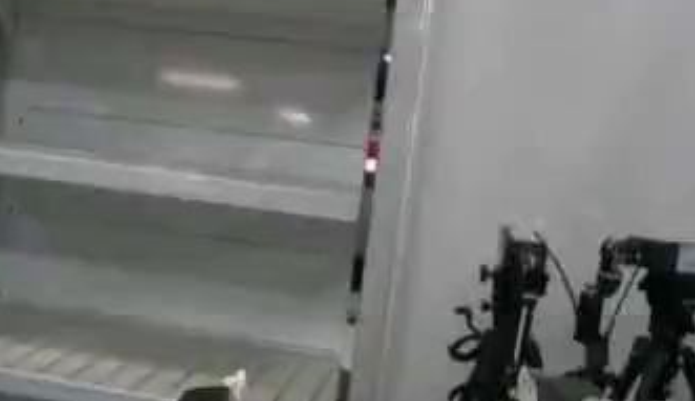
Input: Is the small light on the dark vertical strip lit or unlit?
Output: The small light on the strip is lit.
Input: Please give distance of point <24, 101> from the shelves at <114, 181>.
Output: 0.58 m
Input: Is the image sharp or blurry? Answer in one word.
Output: Blurry
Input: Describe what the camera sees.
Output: On the left is a pale grey, shelf-like structure with horizontal levels and a slatted surface near the bottom. A dark vertical strip with a small red and white light runs along its edge, beside a plain grey surface. Black mechanical parts with thin cables are at the lower right.
